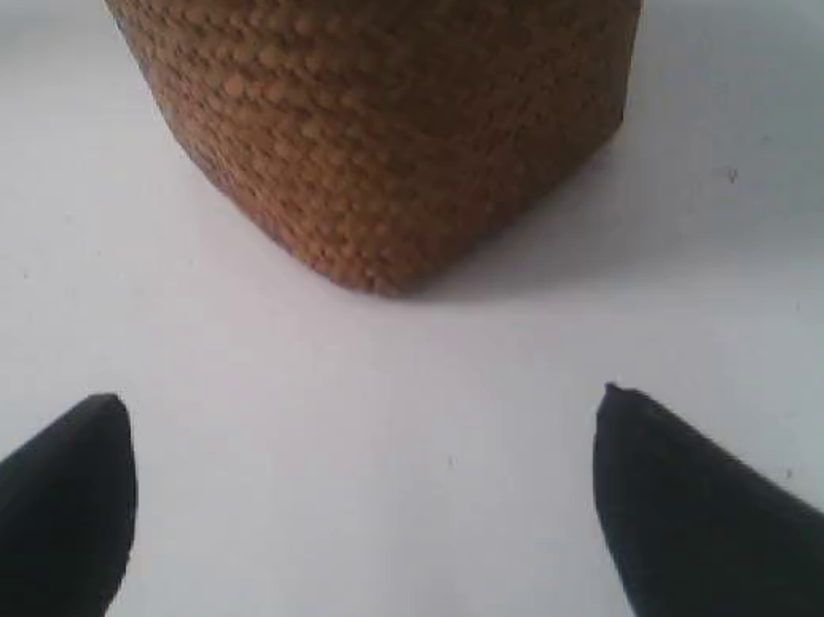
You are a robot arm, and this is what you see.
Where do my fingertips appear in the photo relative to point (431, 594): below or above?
above
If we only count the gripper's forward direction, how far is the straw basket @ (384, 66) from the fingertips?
around 0.119m
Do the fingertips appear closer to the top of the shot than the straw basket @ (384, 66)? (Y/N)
N
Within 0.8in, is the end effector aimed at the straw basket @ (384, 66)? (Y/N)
N
